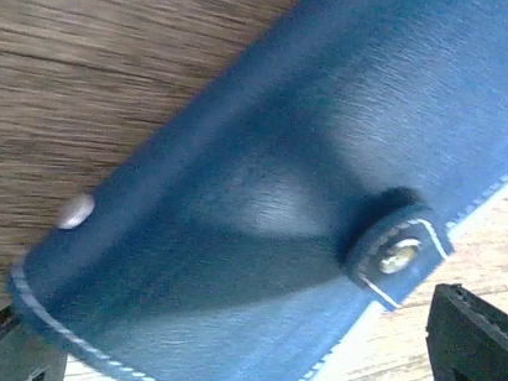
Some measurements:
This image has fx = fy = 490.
(1) The gripper needs to line up with the dark navy folding card holder located at (304,194); what side-to-side move does that take?
Solution: Best guess: 1.0 cm to the right.
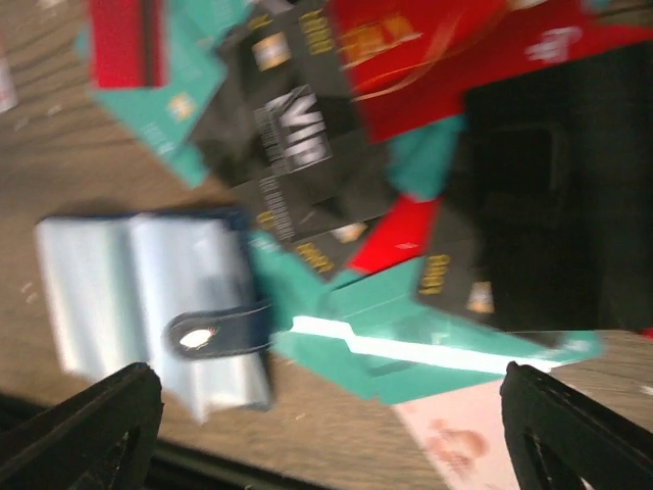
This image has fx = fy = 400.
(2) The gripper needs to line up with the red card located at (398,240); what side-to-side move does that take?
Solution: Best guess: 2.6 cm to the right.
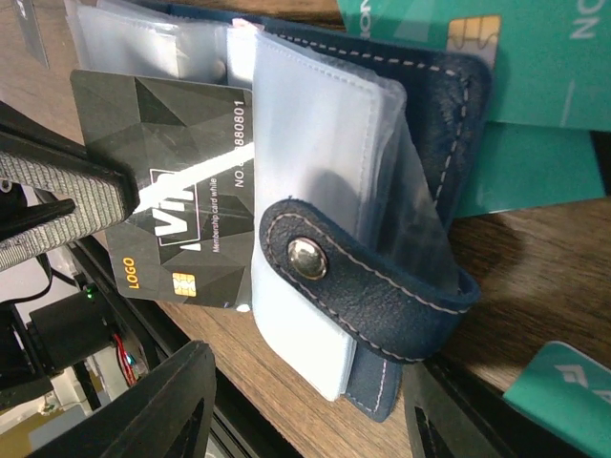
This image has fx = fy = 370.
(3) The gripper needs to line up with the card located at (179,134); what side-to-side move does that take?
Solution: Best guess: 3.9 cm to the left.
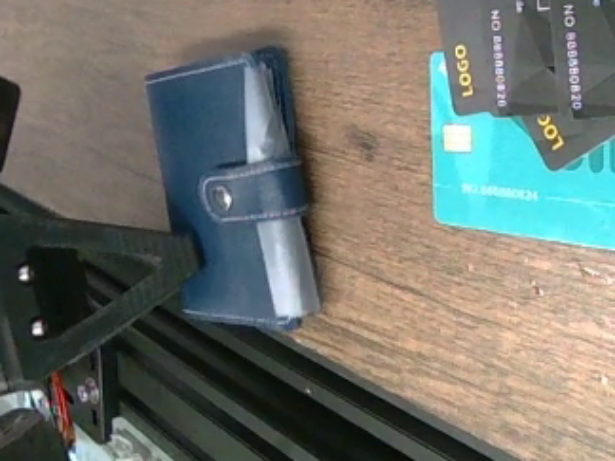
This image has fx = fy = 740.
(4) The gripper needs to line up with the card holder located at (223,116); what side-to-side move does that take?
Solution: Best guess: 7.1 cm to the left.
